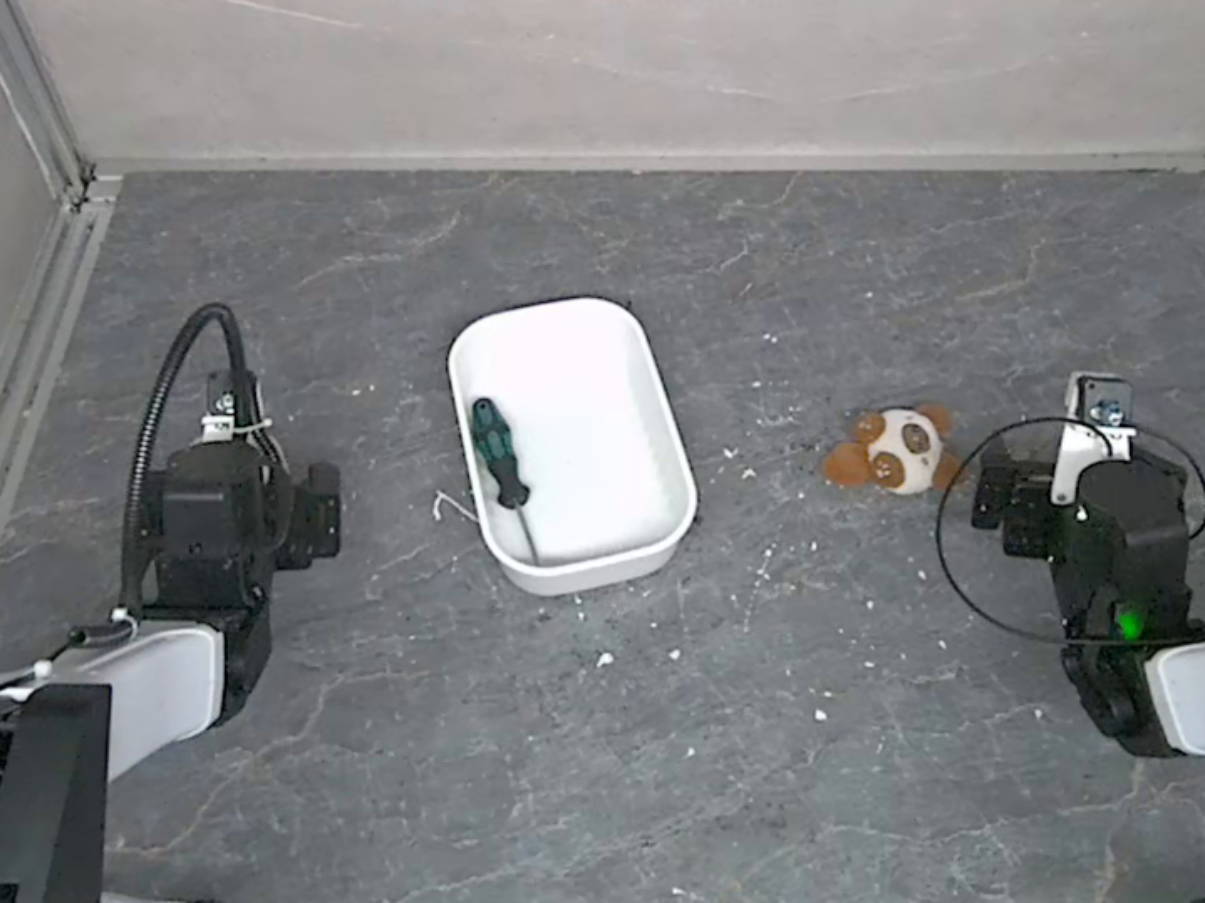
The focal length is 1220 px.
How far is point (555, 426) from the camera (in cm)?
103.4
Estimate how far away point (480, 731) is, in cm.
87.5
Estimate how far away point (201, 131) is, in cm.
122.7
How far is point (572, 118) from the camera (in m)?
1.22
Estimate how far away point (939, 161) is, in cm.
125.3
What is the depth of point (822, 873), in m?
0.81
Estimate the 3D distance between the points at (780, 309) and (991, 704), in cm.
38.1
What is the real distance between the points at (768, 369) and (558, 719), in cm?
35.7
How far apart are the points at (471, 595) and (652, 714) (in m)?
0.17
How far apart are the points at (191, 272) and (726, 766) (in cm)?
65.4
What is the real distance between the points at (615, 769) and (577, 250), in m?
0.48
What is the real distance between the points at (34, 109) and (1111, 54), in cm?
103.6
